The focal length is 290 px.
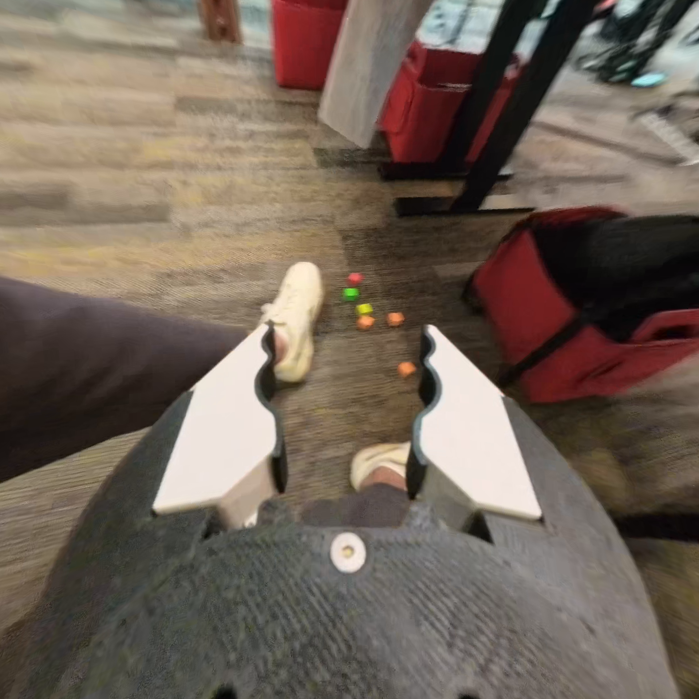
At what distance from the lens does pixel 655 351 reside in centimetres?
55.3

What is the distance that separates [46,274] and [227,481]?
1034 mm

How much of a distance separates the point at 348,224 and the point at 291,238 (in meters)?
0.204

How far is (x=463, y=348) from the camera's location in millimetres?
810

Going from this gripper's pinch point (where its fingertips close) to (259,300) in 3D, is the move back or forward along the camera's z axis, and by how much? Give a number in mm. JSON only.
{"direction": "forward", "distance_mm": 645}

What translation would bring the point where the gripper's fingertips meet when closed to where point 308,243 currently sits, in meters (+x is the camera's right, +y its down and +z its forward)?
(-0.127, -0.320, 0.768)

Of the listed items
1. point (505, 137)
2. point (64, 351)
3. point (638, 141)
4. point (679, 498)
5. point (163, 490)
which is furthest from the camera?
point (638, 141)

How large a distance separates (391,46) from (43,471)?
1.272m

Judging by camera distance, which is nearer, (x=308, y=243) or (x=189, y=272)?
(x=189, y=272)

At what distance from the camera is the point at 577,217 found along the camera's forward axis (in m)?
0.714

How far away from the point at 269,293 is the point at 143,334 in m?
0.564

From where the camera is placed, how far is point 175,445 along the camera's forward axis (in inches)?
2.87

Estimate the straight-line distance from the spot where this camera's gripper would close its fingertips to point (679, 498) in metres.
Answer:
0.991

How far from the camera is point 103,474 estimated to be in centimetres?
56.5

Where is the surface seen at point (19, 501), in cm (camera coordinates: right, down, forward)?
(-59.3, 27.3, 52.7)

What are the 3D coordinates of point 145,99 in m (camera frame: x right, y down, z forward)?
(-0.800, -0.979, 1.150)

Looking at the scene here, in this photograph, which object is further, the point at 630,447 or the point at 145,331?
the point at 630,447

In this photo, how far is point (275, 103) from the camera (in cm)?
127.1

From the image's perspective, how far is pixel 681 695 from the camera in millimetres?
513

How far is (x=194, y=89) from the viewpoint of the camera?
1.234 metres

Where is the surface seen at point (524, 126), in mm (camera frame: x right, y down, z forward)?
(504, -642, 843)

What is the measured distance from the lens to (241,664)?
0.127 feet

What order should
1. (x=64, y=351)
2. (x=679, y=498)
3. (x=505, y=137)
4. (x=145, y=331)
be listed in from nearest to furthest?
(x=64, y=351), (x=145, y=331), (x=679, y=498), (x=505, y=137)

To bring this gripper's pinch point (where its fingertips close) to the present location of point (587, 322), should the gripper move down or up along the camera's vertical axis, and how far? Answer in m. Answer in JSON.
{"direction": "up", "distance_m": 0.037}

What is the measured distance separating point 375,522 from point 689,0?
3234 millimetres

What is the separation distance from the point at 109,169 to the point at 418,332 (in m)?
1.113

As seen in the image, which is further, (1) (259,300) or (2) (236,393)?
(1) (259,300)
